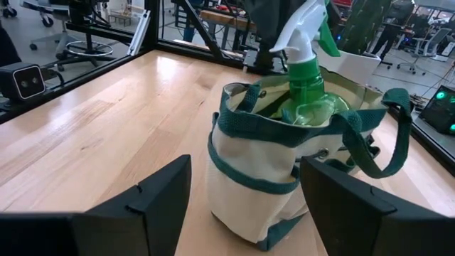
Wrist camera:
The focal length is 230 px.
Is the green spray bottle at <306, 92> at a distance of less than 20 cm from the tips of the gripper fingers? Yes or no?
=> yes
